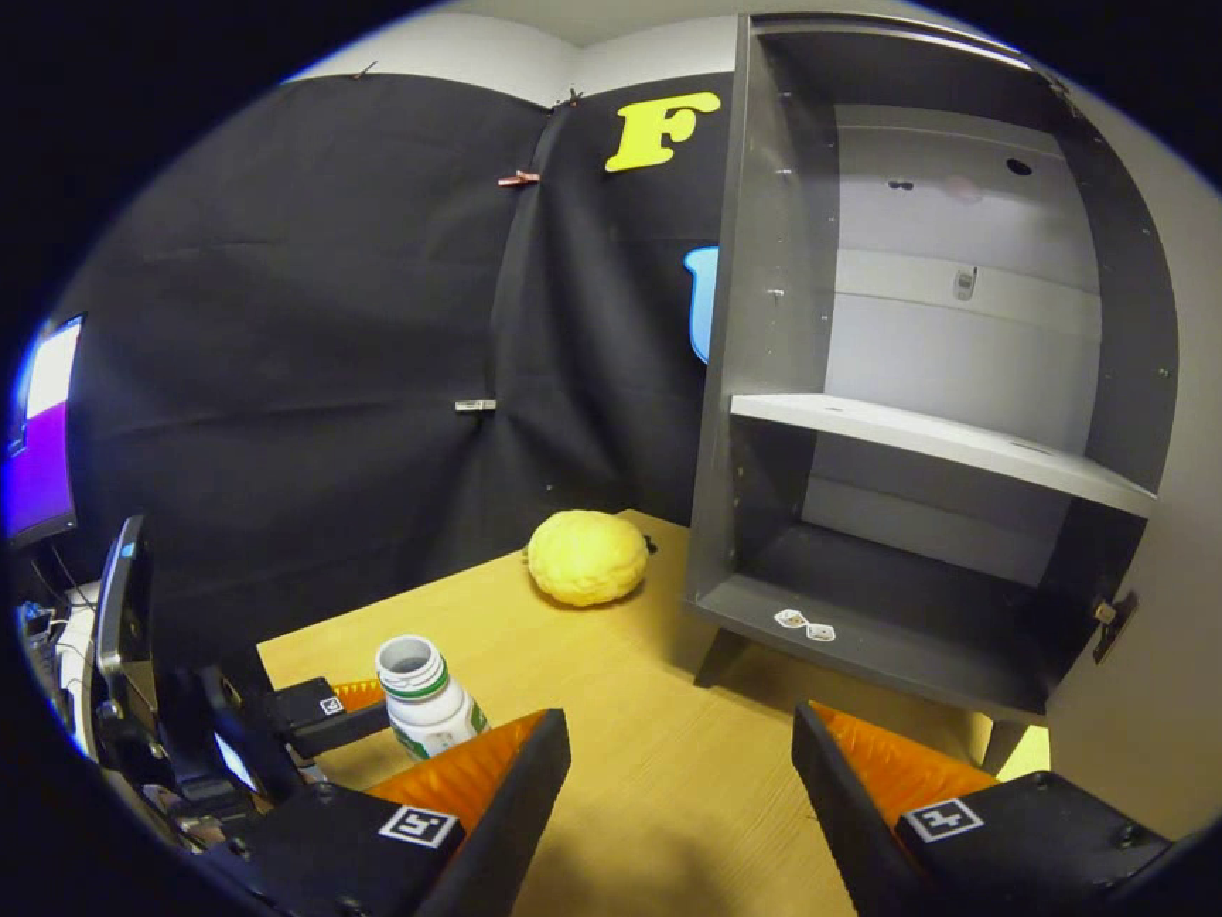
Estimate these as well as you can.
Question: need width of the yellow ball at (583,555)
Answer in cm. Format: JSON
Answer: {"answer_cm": 16.5}

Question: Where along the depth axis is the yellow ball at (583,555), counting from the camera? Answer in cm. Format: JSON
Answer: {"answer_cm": 54.5}

